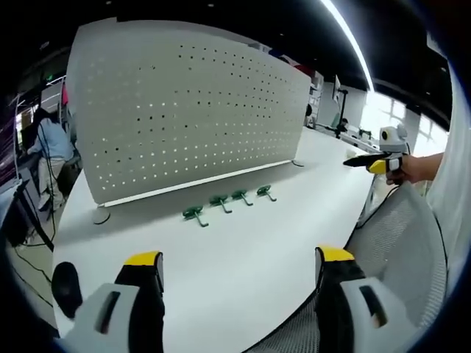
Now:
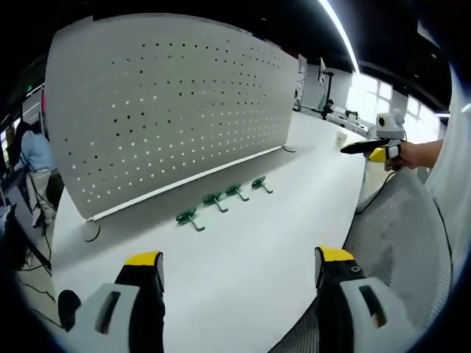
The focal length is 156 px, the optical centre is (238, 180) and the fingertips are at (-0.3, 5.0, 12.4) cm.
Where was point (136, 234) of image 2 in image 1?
[143, 223]
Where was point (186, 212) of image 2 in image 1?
[192, 209]
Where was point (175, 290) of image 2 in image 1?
[176, 283]
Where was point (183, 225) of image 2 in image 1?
[189, 220]
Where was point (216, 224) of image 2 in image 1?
[220, 223]
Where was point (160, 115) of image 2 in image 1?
[178, 120]
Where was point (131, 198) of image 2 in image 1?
[143, 191]
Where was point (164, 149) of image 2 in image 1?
[179, 151]
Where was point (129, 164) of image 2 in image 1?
[146, 160]
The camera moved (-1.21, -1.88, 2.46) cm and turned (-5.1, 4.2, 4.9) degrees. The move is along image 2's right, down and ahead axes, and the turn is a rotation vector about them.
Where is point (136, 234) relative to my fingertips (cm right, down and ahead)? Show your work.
In image 1: (143, 223)
Lens distortion: too large to triangulate
Depth ≈ 22.4 cm
Right of the camera ≈ -18.2 cm
Down from the camera ≈ 9.7 cm
From the fingertips = (right, down, depth) - fingertips = (-18.2, 9.7, 22.4) - (-0.3, 5.0, 12.4) = (-17.9, 4.7, 10.0) cm
Between the fingers? no
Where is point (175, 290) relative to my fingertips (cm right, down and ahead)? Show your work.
In image 1: (176, 283)
Lens distortion: too large to triangulate
Depth ≈ 16.0 cm
Right of the camera ≈ -8.5 cm
Down from the camera ≈ 15.0 cm
From the fingertips = (right, down, depth) - fingertips = (-8.5, 15.0, 16.0) - (-0.3, 5.0, 12.4) = (-8.2, 10.0, 3.6) cm
Between the fingers? no
